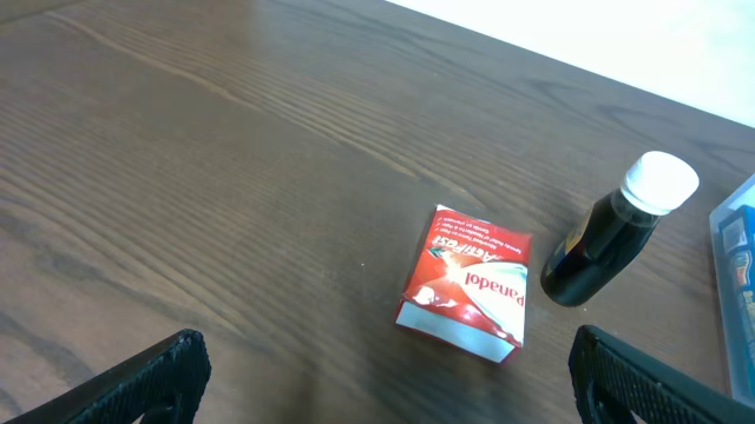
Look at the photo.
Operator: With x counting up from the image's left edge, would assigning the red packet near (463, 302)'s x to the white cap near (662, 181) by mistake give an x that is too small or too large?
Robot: too small
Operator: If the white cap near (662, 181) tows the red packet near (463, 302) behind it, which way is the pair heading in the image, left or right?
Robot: right
